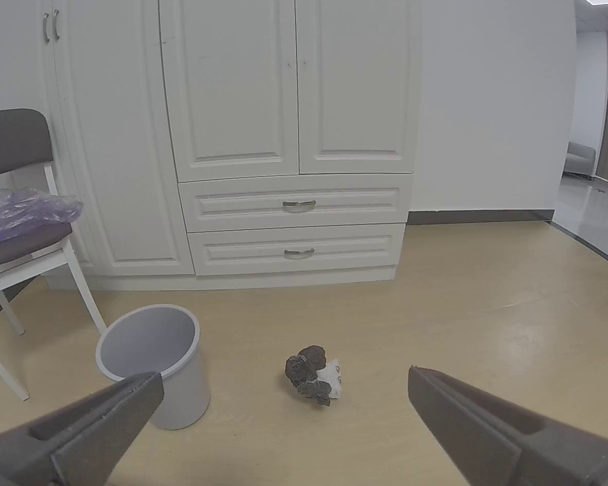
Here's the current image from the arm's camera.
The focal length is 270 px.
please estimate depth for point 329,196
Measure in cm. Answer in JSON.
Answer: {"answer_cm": 88.5}
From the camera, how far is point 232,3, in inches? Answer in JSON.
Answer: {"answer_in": 22.7}
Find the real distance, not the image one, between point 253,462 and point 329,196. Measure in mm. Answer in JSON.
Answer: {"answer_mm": 774}
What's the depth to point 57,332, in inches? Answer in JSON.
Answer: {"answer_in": 28.1}
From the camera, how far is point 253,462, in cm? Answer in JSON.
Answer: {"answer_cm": 46.7}
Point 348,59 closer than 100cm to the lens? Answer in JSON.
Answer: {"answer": true}
